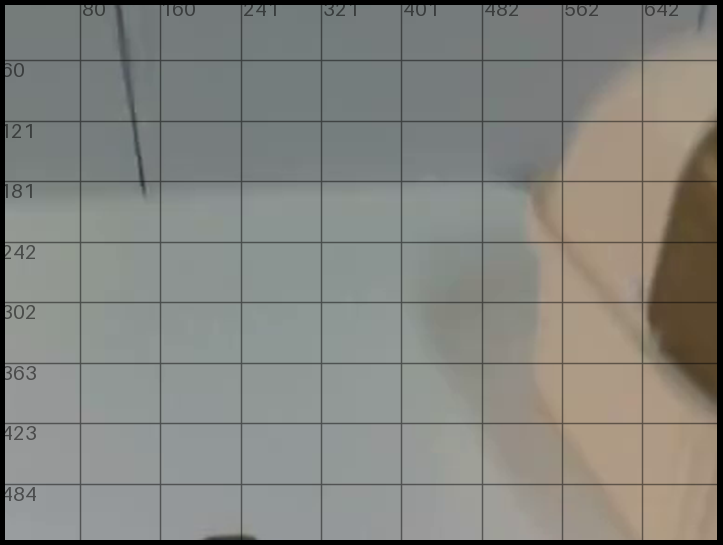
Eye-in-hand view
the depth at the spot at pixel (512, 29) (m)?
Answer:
0.797
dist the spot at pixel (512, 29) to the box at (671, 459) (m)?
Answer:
0.374
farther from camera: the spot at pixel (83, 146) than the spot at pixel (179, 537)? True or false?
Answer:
true
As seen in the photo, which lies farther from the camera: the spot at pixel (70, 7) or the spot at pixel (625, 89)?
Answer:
spot at pixel (70, 7)
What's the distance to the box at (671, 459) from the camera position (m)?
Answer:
0.523
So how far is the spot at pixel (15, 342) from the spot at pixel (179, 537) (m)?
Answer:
0.200
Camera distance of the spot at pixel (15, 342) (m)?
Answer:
0.708
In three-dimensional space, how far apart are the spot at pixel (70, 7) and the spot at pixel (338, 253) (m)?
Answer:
0.245
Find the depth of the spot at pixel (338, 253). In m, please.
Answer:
0.794
